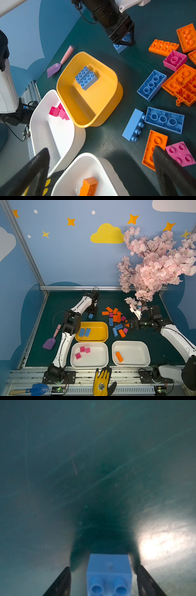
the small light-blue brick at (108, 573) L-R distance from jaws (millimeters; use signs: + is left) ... -4
